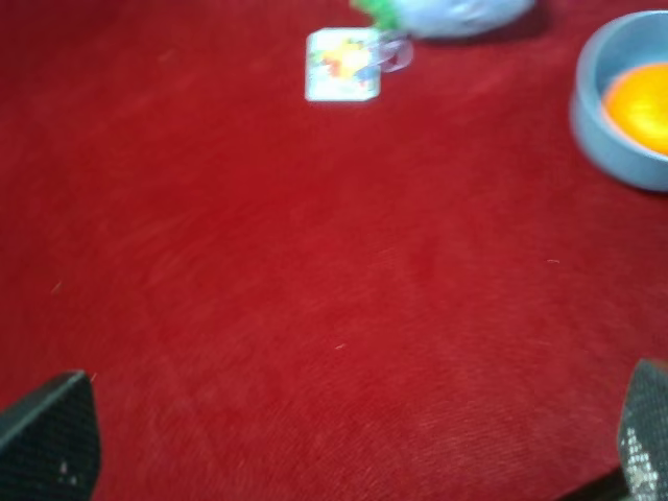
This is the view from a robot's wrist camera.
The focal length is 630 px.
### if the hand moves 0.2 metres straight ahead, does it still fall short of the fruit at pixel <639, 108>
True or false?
True

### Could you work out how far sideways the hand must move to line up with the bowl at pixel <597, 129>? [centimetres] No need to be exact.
Right: 16 centimetres

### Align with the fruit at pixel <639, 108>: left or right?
Right

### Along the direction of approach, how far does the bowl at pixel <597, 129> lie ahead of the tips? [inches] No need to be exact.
12 inches

